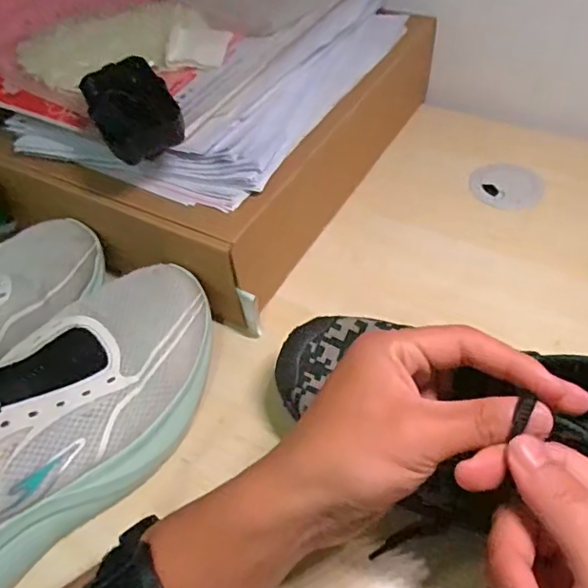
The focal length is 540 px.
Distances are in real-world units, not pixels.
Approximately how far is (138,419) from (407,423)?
0.561ft

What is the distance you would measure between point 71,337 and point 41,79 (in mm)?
233

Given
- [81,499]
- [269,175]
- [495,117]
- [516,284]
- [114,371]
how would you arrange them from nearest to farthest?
[81,499] → [114,371] → [269,175] → [516,284] → [495,117]

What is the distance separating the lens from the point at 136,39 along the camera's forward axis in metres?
0.451

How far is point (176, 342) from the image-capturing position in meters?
0.339

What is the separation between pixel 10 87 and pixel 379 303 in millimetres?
344

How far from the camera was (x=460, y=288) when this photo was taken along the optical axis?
1.380ft

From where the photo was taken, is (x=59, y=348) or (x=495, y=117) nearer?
(x=59, y=348)

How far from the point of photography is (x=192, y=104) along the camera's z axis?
39.5 centimetres

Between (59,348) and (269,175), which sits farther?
(269,175)

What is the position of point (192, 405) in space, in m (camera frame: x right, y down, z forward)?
(-0.066, 0.073, 0.350)

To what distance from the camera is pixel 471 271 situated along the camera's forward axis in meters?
0.429

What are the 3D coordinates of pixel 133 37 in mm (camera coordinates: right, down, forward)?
(-135, -216, 452)

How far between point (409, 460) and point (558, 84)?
460mm

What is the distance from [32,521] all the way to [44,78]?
333mm

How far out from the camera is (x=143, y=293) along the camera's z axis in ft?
1.160

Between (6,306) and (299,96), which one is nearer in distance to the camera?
(6,306)

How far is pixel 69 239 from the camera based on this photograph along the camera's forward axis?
40.0 centimetres

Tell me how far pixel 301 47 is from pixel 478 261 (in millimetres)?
231

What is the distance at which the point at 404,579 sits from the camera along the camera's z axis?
11.47 inches

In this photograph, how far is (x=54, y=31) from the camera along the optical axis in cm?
46.1

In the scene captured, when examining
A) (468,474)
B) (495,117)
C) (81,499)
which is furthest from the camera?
(495,117)

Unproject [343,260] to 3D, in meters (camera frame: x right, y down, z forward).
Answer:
(0.040, -0.027, 0.432)
